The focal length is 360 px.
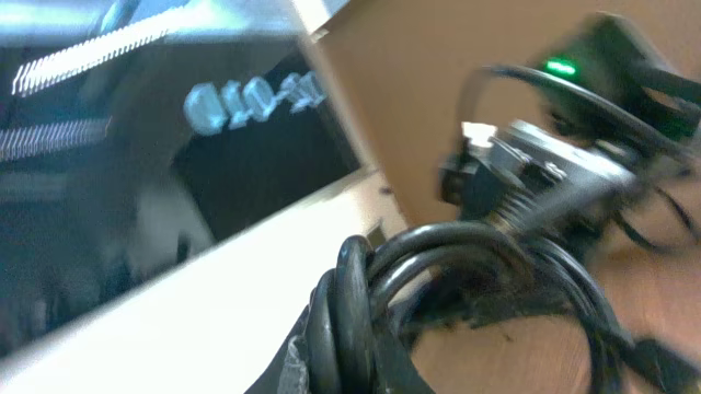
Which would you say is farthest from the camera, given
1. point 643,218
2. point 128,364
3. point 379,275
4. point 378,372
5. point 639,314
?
point 643,218

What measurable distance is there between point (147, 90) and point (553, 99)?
66.3 cm

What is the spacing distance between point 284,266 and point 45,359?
367 mm

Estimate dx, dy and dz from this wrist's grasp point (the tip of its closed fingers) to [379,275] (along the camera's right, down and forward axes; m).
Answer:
(0.009, -0.013, 0.001)

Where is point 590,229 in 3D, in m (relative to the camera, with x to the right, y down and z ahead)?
(0.156, 0.021, 0.230)

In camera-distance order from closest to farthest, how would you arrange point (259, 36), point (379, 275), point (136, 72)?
1. point (379, 275)
2. point (136, 72)
3. point (259, 36)

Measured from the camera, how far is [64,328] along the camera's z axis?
0.469 meters

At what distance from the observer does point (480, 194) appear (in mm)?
217

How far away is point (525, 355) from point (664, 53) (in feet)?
1.885

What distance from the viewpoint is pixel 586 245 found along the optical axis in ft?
0.750

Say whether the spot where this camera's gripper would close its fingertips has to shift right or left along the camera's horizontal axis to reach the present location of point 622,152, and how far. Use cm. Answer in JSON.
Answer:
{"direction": "right", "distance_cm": 18.7}

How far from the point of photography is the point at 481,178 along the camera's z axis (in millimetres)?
220

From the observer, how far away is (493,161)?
0.728 ft

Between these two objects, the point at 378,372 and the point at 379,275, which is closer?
the point at 378,372

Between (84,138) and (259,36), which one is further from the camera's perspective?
(259,36)

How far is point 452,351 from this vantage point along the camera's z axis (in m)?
0.717

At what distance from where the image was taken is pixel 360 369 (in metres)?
0.066

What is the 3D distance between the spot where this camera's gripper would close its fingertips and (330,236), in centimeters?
72.3

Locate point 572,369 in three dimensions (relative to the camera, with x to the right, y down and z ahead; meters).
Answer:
(0.339, 0.263, 0.539)

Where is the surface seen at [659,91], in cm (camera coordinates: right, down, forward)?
(20.6, -7.1, 23.5)

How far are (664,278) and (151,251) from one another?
0.887m

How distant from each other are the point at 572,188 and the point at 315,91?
89.1 centimetres

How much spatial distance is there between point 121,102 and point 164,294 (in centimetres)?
34.1

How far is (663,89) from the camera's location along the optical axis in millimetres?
233

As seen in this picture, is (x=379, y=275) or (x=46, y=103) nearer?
(x=379, y=275)

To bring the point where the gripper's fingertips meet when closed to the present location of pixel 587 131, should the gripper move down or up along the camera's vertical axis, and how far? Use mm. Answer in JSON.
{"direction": "up", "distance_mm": 82}

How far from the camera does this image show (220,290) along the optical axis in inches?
23.38
